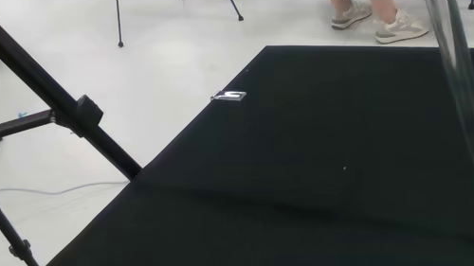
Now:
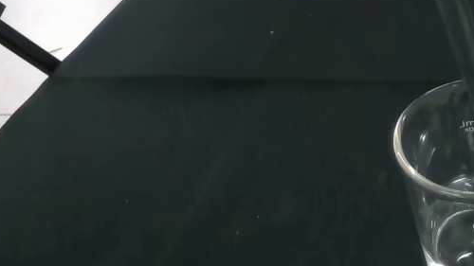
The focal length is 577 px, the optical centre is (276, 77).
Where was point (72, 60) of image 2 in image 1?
[153, 168]
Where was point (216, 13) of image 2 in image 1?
[289, 141]
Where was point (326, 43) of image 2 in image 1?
[397, 186]
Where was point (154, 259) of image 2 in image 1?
out of view
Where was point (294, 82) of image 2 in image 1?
[369, 221]
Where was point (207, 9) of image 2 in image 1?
[280, 136]
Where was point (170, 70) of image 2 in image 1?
[248, 191]
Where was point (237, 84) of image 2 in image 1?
[314, 215]
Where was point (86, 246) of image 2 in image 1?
out of view
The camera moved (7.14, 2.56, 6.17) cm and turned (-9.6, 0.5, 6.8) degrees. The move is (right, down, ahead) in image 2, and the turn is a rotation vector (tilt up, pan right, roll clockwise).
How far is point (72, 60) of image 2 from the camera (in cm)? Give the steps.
Same point in image 1: (153, 168)
Lens distortion: small
With the camera's turn undone = (153, 168) rotated by (9.6, -0.5, -6.8) degrees = (155, 85)
Parallax in x = 155 - 72 = 83 px
Pixels from centre = 155 - 276 = -121 px
Depth = (focal length · move right - pixels from centre · move ahead) / parallax = (577 · 7.14 - (-121) · 6.17) / 83 = (4119.78 - (-746.57)) / 83 = 4866.35 / 83 = 58.6 cm
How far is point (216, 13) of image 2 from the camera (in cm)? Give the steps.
Same point in image 1: (289, 141)
Lens distortion: small
With the camera's turn undone = (289, 141) rotated by (9.6, -0.5, -6.8) degrees = (286, 43)
Parallax in x = 286 - 216 = 70 px
Pixels from centre = 286 - 276 = 10 px
Depth = (focal length · move right - pixels from centre · move ahead) / parallax = (577 · 7.14 - 10 · 6.17) / 70 = (4119.78 - 61.7) / 70 = 4058.08 / 70 = 58.0 cm
